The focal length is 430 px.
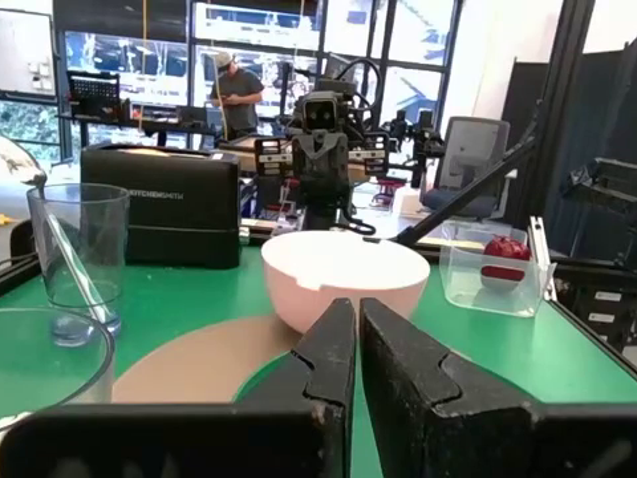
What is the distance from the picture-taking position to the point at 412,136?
2289 millimetres

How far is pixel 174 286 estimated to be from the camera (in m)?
0.568

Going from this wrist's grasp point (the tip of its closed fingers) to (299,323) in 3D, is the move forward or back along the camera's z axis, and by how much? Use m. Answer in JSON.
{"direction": "forward", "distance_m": 0.313}

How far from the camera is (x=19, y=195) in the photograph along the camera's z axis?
3703 mm

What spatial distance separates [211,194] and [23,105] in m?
4.714

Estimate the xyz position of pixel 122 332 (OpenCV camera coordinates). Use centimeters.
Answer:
(-20.4, 9.8, 44.4)

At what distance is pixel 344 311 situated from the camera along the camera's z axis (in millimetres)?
96

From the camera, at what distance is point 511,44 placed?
3.869 meters

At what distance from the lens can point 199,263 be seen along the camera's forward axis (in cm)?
63.5

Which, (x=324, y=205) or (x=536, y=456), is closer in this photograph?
(x=536, y=456)

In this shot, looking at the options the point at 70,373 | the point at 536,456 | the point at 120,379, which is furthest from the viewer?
the point at 120,379

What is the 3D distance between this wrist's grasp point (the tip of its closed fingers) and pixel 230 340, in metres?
0.364

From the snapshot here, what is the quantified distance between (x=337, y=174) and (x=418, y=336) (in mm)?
483

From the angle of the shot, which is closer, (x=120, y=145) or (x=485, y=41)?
(x=120, y=145)

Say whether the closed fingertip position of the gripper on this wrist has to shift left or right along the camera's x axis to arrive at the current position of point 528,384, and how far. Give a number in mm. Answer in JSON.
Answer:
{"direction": "right", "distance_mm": 202}

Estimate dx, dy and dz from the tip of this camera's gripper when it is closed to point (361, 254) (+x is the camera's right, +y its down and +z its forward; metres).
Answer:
(0.045, -0.001, 0.437)

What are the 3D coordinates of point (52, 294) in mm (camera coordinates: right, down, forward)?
(-255, 53, 407)

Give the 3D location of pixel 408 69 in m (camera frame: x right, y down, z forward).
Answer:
(0.840, -1.592, 4.052)

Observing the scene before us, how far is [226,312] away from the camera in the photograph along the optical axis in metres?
0.512

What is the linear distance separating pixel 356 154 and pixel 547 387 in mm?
358

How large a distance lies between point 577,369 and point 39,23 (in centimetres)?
513.3

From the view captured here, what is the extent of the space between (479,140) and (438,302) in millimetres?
3124

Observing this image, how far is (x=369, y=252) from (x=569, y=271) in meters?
0.454

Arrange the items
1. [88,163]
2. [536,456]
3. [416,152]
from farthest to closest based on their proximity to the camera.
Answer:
[416,152] > [88,163] > [536,456]

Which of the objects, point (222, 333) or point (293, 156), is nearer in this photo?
point (222, 333)

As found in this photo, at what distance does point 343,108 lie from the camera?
59.4 centimetres

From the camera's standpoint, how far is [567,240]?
370.0 centimetres
